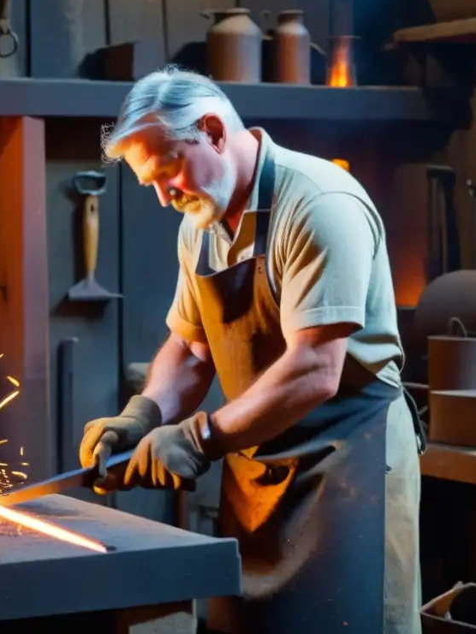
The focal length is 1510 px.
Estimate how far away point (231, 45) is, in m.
4.949
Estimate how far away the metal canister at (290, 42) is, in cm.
507.0
